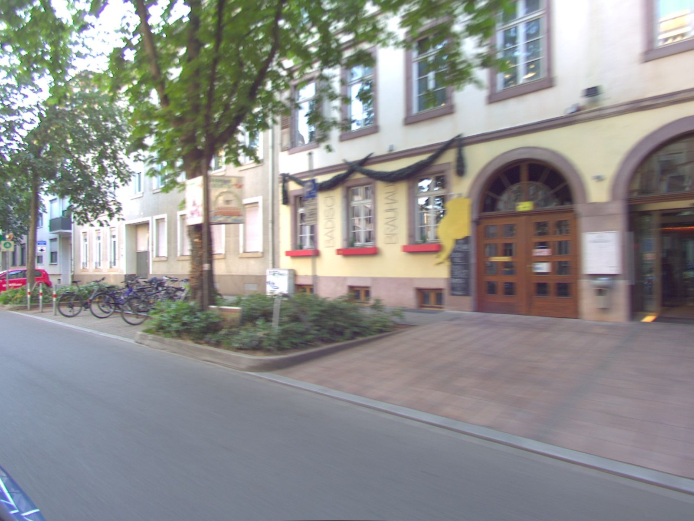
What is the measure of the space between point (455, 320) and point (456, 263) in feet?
6.01

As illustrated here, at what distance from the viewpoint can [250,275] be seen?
1680cm

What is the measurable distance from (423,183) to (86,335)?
9.52 meters

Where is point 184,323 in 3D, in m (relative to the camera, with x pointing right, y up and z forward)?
(-2.88, -1.08, 7.61)

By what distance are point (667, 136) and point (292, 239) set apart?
10.7 metres

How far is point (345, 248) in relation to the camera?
1369 cm

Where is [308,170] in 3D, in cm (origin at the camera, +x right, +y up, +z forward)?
(-132, 300, 1482)

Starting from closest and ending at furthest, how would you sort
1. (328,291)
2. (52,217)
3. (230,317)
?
(230,317)
(328,291)
(52,217)

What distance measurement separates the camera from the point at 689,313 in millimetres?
10585

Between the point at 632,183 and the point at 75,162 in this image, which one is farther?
the point at 75,162

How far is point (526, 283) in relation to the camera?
10.3m

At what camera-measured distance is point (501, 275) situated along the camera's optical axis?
13028 millimetres

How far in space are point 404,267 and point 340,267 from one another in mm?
2380

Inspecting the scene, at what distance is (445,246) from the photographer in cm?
1137

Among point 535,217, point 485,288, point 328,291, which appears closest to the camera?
point 535,217

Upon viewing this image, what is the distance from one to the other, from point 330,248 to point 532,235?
619 cm

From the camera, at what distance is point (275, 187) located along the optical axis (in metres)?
16.0

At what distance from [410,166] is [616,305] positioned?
591 cm

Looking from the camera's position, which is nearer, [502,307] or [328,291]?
[502,307]

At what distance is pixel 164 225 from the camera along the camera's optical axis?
2155 centimetres

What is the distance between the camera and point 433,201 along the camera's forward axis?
11.9 meters

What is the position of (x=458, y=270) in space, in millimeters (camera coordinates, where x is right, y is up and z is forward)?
(2856, -239, 11125)

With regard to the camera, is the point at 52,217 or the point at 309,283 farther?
the point at 52,217
